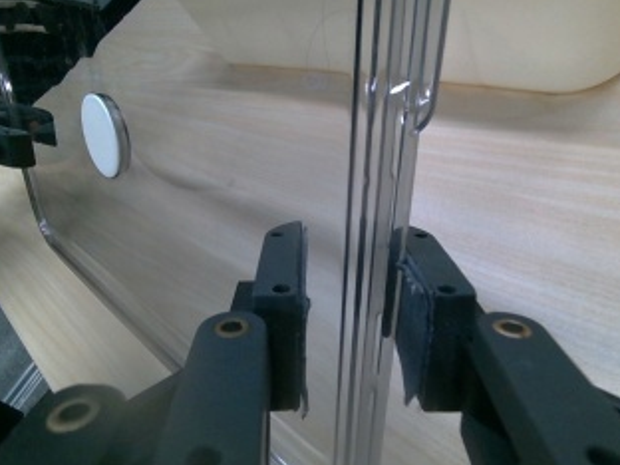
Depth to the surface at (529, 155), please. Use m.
0.183 meters
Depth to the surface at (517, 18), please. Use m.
0.166 meters
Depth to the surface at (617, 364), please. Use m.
0.132 meters
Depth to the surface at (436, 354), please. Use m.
0.077 meters
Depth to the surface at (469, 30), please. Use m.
0.183 meters
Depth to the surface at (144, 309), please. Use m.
0.244 meters
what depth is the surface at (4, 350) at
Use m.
1.436 meters
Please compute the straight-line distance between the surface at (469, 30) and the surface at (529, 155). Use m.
0.059 meters
